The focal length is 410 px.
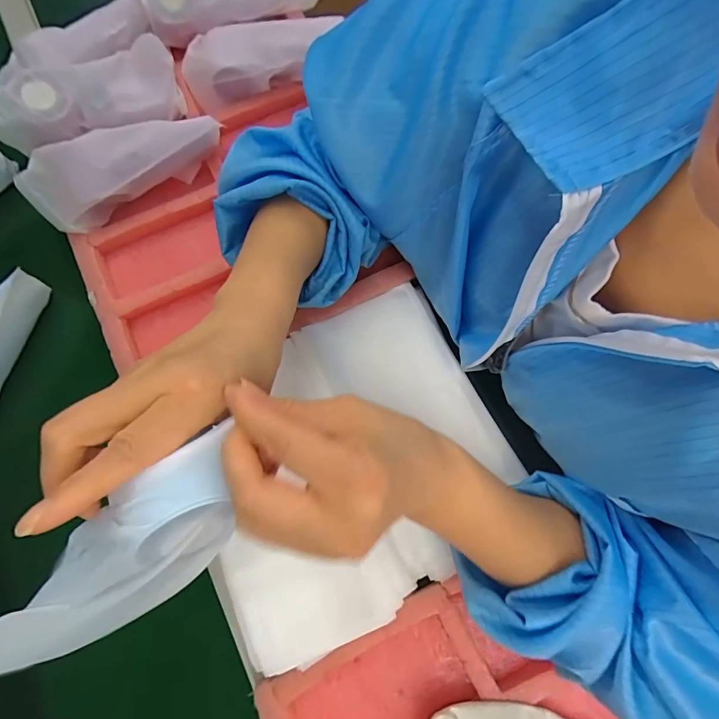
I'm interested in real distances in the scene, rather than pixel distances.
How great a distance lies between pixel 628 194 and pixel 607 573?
0.207 meters

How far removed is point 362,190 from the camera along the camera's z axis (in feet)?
0.998

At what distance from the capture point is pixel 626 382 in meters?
0.235

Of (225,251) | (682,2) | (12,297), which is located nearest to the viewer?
(682,2)

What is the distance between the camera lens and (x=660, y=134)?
17.1 centimetres

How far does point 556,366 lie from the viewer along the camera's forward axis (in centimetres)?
28.0

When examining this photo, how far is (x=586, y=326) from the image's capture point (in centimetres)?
24.9

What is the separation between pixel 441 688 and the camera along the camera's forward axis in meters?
0.353

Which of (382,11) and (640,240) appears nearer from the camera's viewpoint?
(640,240)

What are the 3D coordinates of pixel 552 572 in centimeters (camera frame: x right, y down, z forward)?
(11.9, 13.1, 26.6)

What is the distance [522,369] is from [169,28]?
51.3 centimetres

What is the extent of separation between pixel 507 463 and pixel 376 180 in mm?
264

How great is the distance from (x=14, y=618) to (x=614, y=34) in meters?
0.374

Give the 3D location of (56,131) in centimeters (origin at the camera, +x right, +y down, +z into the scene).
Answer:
(-30.9, -23.4, 40.5)

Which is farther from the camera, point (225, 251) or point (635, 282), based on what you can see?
point (225, 251)

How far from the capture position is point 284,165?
30.9 cm

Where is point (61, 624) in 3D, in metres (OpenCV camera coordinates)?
(-0.147, 0.129, 0.208)

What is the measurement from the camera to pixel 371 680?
35.4 cm

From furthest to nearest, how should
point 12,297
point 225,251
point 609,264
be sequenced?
point 12,297 > point 225,251 > point 609,264

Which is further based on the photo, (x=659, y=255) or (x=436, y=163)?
(x=436, y=163)

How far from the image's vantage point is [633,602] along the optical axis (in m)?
0.256

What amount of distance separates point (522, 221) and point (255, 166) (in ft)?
0.679

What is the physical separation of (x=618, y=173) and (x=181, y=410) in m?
0.226
